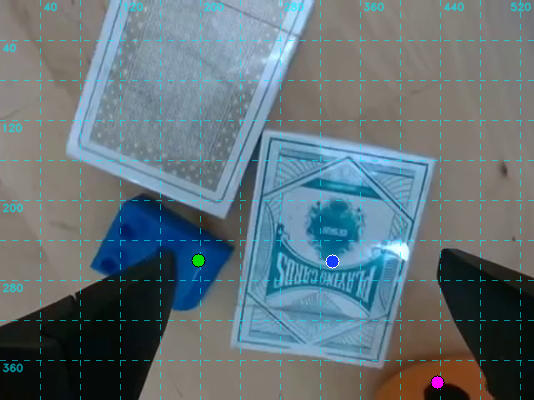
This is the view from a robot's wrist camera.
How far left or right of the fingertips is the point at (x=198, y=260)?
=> 1.6 inches to the left.
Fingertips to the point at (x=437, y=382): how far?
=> Approximately 3.7 inches.
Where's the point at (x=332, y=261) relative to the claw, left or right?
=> Right.
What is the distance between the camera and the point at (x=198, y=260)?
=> Approximately 5.7 inches.
